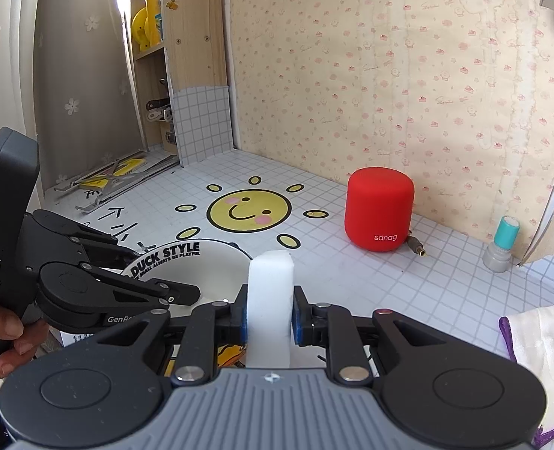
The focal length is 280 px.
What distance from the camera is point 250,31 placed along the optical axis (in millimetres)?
430

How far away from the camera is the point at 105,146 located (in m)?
0.59

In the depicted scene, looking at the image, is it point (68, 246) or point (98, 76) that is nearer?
point (68, 246)

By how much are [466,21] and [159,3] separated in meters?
0.54

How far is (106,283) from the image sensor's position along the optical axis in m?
0.14

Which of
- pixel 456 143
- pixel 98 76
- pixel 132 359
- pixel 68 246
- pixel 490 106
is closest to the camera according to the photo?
pixel 132 359

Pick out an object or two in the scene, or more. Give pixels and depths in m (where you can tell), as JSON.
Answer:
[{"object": "white sponge block", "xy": [270, 281], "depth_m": 0.106}, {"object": "cloth", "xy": [535, 336]}, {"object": "teal-capped stamp", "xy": [502, 243], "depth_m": 0.246}]

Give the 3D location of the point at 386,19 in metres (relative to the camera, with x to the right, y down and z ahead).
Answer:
(0.141, -0.262, 0.267)

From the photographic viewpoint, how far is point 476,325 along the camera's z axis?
206 millimetres

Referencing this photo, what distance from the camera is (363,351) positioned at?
0.215ft

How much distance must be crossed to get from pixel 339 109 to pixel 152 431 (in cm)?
43.6

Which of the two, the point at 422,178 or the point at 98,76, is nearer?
the point at 422,178

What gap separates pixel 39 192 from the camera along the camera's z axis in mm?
377

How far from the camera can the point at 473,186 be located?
0.29 meters

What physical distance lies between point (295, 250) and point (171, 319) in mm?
242

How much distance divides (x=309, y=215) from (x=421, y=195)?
166 millimetres

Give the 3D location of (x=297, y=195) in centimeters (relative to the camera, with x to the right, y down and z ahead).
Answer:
(3.2, -4.5, 43.1)

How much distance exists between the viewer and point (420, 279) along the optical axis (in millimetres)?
268
